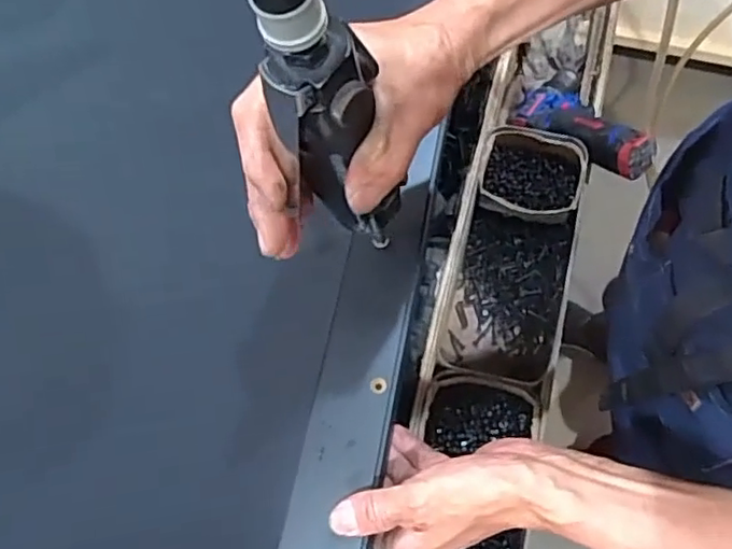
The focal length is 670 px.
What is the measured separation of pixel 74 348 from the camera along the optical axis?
0.558 metres

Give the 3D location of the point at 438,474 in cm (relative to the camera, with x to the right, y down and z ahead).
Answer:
(4.4, 12.0, 39.8)

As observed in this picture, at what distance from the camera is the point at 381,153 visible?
12.35 inches

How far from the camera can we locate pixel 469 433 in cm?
72.4

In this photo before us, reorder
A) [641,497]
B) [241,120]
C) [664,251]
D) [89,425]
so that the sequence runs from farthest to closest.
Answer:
[89,425] > [664,251] > [641,497] > [241,120]

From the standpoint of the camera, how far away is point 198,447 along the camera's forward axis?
21.59 inches

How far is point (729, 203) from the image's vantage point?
1.325 ft

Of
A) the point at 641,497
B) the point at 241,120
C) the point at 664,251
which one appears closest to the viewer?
the point at 241,120

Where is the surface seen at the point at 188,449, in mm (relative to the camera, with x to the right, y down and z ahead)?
(-142, 141, 548)

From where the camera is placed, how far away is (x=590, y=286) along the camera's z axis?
1292 millimetres

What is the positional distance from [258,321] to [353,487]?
0.632 ft

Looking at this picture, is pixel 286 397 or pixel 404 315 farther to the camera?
pixel 286 397

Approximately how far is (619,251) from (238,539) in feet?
3.241

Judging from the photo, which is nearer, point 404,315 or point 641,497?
point 641,497

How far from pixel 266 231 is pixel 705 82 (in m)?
1.536

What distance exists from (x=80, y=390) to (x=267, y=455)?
0.526 feet

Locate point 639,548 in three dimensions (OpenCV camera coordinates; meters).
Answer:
(0.151, 0.151, 0.359)

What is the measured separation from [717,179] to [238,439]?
1.336 feet

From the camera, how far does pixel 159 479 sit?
53.7 cm

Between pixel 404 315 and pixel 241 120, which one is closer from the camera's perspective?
pixel 241 120

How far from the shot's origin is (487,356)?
797 mm

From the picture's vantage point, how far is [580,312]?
1317 millimetres

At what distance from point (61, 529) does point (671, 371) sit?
463 millimetres
